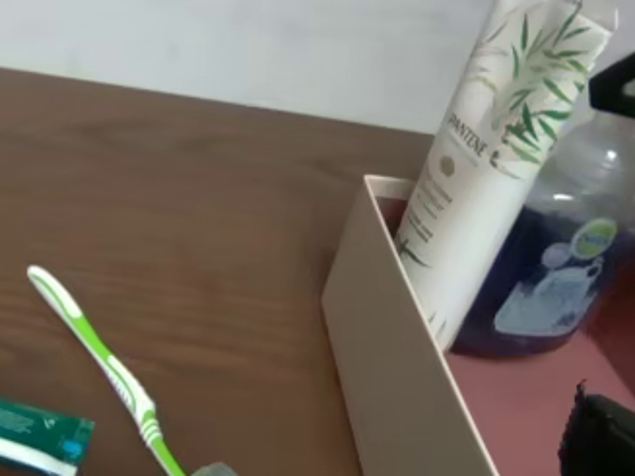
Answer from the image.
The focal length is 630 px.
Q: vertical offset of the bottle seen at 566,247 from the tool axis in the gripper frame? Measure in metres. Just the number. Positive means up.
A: -0.085
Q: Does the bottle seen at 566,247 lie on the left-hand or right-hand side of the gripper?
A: right
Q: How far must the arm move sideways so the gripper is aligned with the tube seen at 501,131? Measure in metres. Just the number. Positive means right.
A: +0.105
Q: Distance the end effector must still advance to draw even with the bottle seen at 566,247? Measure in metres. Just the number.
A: 0.207
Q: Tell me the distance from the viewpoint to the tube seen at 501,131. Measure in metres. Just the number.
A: 0.263
